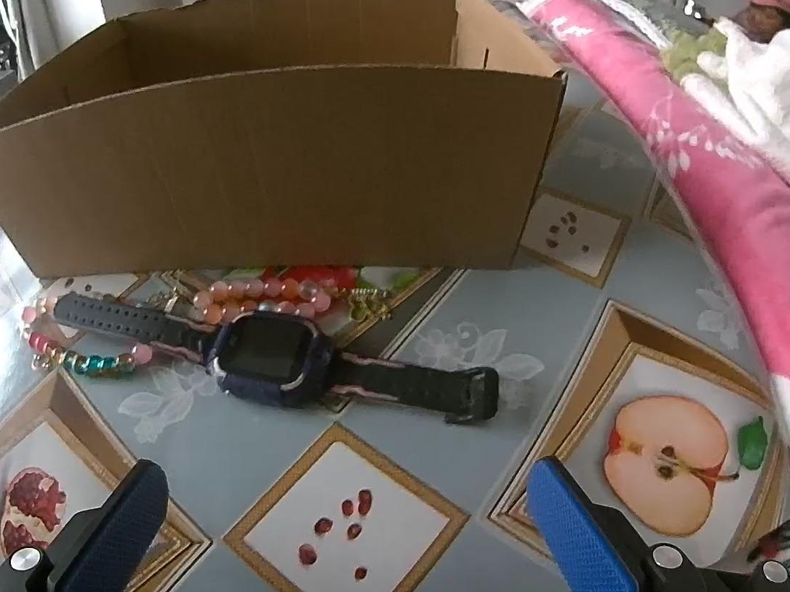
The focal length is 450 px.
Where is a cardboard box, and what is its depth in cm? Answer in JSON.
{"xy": [379, 124], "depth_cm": 15.1}
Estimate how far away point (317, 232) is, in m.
0.20
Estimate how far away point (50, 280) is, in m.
0.23
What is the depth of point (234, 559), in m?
0.14
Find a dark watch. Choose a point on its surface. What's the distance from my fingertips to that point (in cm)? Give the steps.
Where the fingertips would meet: at (354, 465), depth ≈ 12.9 cm
Dark watch: at (270, 358), depth ≈ 17.6 cm
Ahead = object depth - fingertip depth = 17.6 - 12.9 = 4.7 cm
Right of the fingertips ≈ -3.3 cm
Down from the fingertips ≈ -3.0 cm
Total distance = sqrt(ahead^2 + right^2 + down^2) = sqrt(4.7^2 + (-3.3)^2 + (-3.0)^2) = 6.5 cm
